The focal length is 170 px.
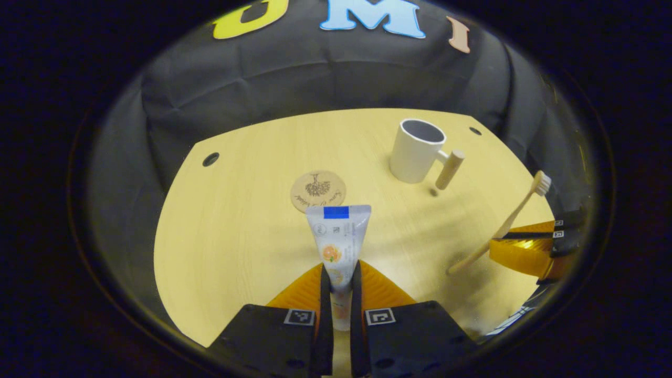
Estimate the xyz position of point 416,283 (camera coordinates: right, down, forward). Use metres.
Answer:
(0.117, 0.150, 0.193)

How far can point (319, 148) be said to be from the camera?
0.376 meters

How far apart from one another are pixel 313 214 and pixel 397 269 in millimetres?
182

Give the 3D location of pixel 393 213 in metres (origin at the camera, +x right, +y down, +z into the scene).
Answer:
(0.094, 0.039, 0.266)

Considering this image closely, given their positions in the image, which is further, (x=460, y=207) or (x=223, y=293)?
(x=460, y=207)

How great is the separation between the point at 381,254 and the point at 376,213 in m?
0.077

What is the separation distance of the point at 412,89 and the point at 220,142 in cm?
79.2

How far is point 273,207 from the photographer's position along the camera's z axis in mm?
288

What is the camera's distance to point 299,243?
0.788ft

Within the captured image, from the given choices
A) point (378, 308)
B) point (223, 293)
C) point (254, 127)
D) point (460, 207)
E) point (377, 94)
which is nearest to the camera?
point (378, 308)

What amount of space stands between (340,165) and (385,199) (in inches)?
4.79

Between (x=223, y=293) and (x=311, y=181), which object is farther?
(x=311, y=181)

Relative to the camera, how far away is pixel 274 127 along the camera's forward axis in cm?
44.7

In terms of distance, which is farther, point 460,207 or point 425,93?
point 425,93

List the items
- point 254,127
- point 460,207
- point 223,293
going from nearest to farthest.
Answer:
1. point 223,293
2. point 460,207
3. point 254,127

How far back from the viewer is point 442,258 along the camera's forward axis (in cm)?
21.1

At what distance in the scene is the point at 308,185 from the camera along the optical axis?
31.0cm

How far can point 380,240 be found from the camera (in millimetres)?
240

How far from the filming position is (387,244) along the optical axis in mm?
235

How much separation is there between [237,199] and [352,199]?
230 mm

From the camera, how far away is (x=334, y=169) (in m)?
0.333

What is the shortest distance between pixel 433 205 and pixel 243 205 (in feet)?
1.180

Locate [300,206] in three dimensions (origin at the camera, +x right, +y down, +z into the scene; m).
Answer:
(-0.064, 0.025, 0.285)
